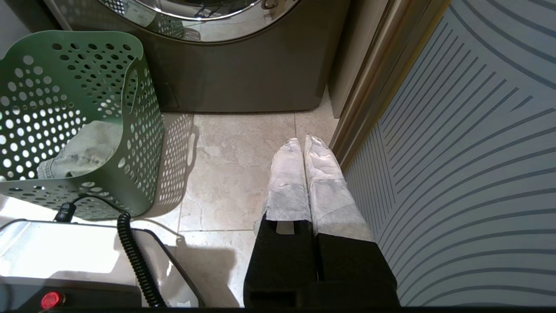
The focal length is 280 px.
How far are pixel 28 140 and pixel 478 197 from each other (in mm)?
834

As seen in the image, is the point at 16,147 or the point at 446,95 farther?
the point at 16,147

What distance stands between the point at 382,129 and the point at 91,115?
31.94 inches

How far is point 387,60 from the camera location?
314mm

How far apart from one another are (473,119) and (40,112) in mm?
848

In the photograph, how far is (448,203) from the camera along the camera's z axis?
0.817 ft

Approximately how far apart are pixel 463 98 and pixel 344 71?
23.53 inches

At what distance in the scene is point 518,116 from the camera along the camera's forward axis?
0.610 feet

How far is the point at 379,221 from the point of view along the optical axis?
15.28 inches

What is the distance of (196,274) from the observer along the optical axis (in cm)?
67.0

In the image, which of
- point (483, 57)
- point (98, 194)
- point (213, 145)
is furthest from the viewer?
point (213, 145)

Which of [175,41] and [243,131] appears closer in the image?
[175,41]

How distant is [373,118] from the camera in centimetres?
39.3

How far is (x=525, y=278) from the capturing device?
0.182 metres

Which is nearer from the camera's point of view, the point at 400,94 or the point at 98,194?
the point at 400,94

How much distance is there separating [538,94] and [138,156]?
2.180 feet

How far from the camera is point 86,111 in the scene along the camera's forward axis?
0.788 m

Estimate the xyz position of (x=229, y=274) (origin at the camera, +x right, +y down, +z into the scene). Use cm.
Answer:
(-12.1, 29.3, 67.9)

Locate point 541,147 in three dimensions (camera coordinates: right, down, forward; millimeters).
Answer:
(163, -4, 171)

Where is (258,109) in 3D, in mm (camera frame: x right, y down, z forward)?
(-65, -143, 897)

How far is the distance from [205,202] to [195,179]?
7.6 centimetres

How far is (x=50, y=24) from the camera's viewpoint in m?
0.675

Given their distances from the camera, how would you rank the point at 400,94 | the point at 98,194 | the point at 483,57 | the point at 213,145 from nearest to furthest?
the point at 483,57, the point at 400,94, the point at 98,194, the point at 213,145
